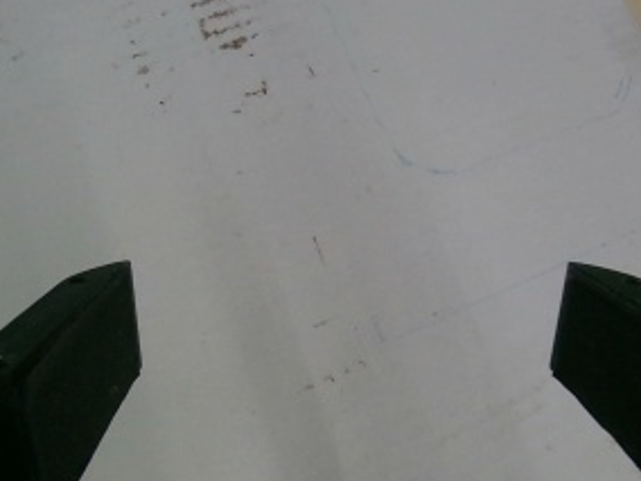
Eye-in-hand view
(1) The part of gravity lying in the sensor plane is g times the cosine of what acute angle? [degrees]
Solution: 72
